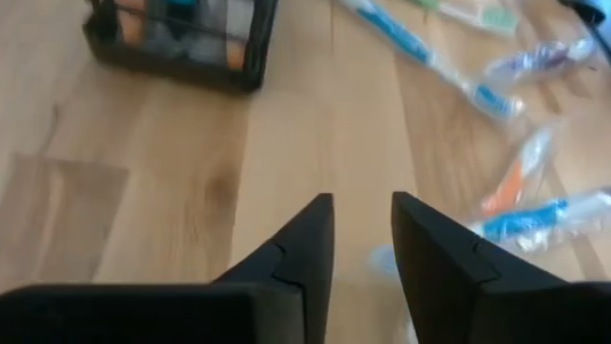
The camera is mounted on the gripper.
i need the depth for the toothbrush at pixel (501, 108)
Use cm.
22.5
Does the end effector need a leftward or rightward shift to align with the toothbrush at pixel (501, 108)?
right
